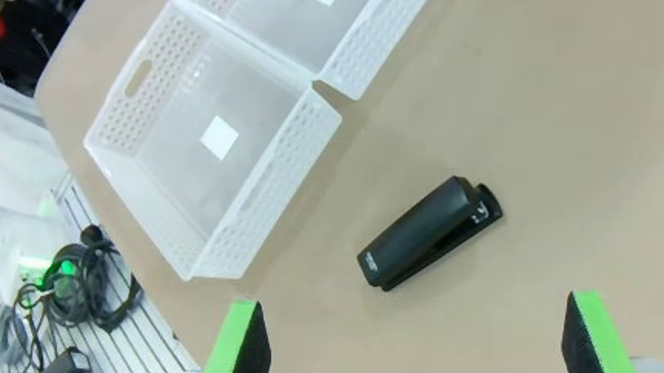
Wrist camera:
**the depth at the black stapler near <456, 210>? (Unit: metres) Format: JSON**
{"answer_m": 0.416}

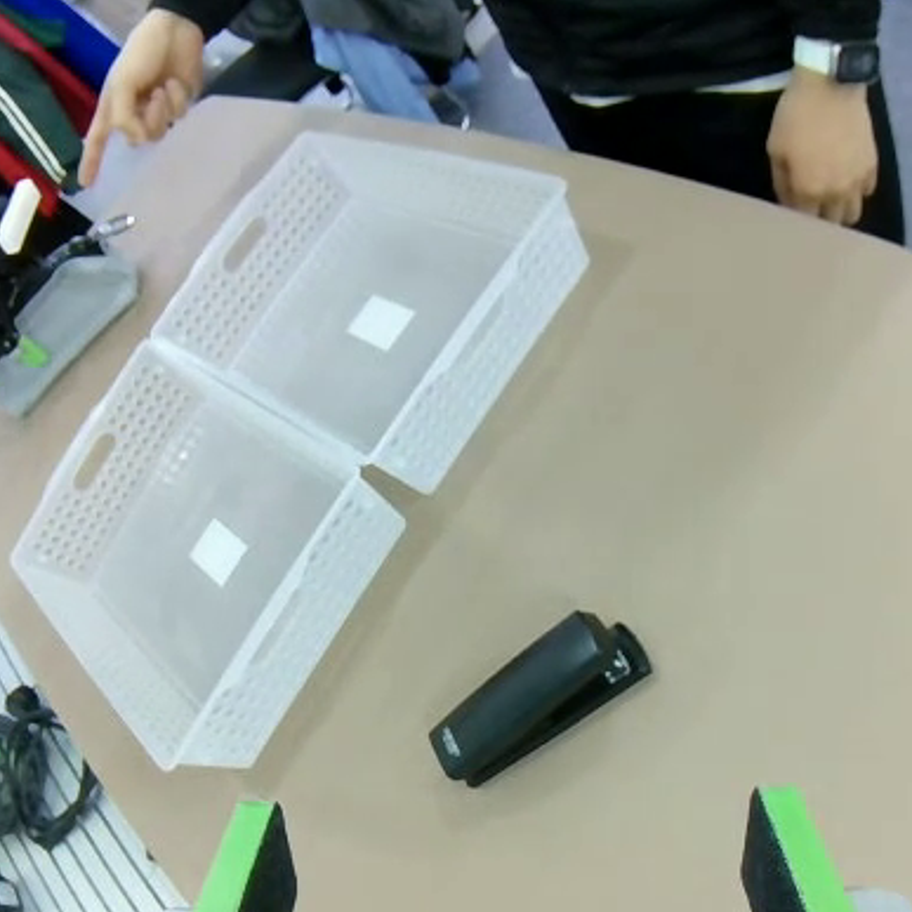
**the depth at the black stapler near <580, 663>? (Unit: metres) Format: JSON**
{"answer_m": 0.416}

